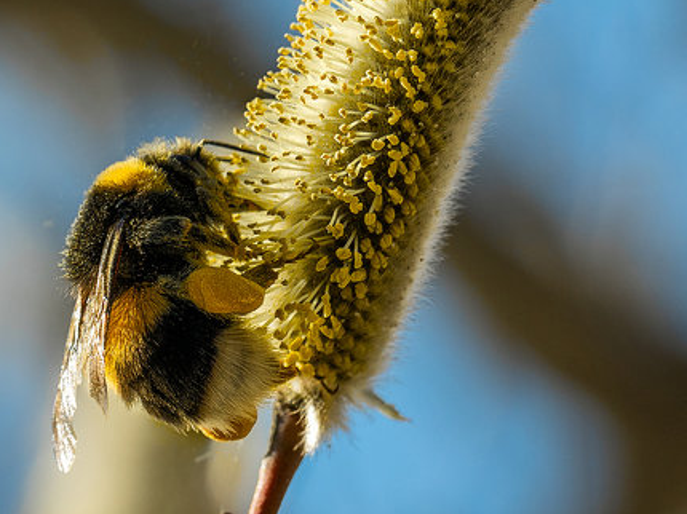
**How long do you think the bumblebee at (162, 299) is?**
1.8 centimetres

